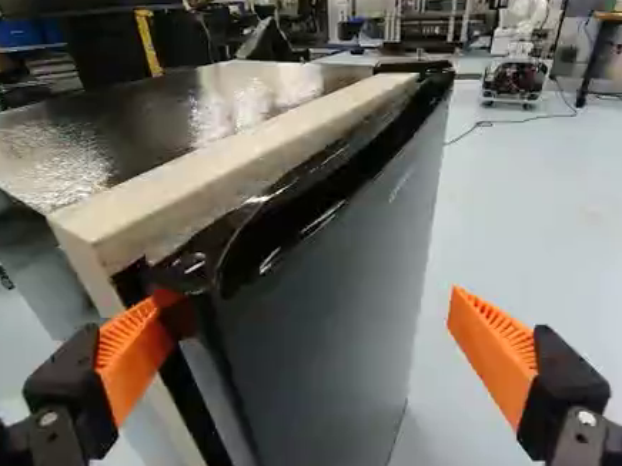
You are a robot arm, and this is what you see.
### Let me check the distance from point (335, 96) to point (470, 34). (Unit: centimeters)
about 621.6 centimeters

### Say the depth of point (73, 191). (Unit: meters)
about 0.202 meters

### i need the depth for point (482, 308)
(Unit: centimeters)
about 15.7 centimeters

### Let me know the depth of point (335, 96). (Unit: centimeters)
about 35.4 centimeters

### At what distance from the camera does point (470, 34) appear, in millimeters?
about 5185 millimeters

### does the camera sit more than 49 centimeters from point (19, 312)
yes

